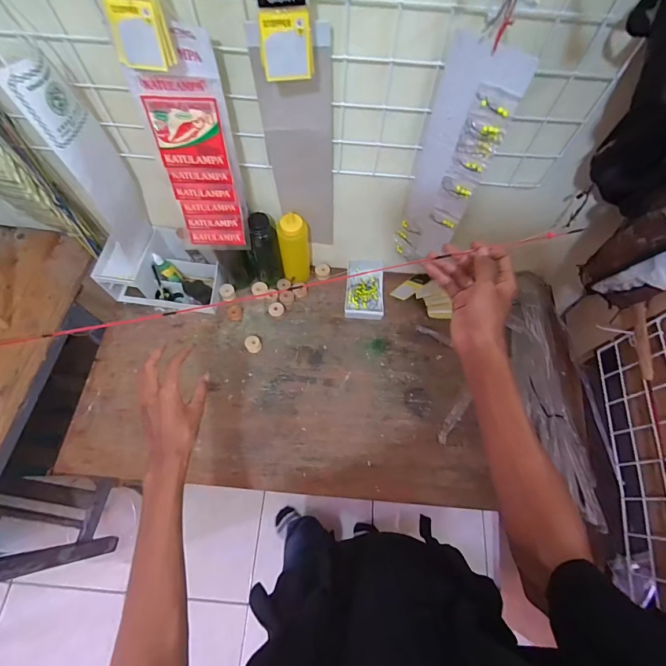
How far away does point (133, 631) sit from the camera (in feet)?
1.175

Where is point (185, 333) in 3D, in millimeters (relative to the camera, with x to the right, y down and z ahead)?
(-323, 2, 812)

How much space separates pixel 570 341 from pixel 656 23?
66.0 cm

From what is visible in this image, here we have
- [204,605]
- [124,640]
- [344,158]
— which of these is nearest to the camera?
[124,640]

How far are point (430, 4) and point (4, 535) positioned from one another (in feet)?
5.367

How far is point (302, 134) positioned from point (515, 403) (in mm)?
477

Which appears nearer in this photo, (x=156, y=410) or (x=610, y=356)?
(x=156, y=410)

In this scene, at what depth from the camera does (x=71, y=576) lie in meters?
1.275

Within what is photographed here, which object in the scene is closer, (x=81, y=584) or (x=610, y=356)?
(x=610, y=356)

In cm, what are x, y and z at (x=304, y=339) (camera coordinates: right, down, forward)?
(-6.2, 1.3, 80.3)

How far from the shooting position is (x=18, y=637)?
46.69 inches

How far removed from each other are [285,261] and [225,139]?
294mm

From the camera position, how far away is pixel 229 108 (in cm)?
52.5

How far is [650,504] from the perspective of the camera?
0.621m

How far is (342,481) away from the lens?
686 mm

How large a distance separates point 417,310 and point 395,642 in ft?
1.971

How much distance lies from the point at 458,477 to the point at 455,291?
1.301ft

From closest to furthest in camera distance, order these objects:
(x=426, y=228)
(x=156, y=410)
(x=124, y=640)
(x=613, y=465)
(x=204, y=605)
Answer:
(x=124, y=640), (x=156, y=410), (x=426, y=228), (x=613, y=465), (x=204, y=605)

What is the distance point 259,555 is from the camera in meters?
1.271

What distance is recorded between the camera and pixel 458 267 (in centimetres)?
47.1

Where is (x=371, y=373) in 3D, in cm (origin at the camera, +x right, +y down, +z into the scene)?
(8.1, 8.5, 77.5)

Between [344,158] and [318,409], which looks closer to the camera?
[344,158]

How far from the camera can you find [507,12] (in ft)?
1.236
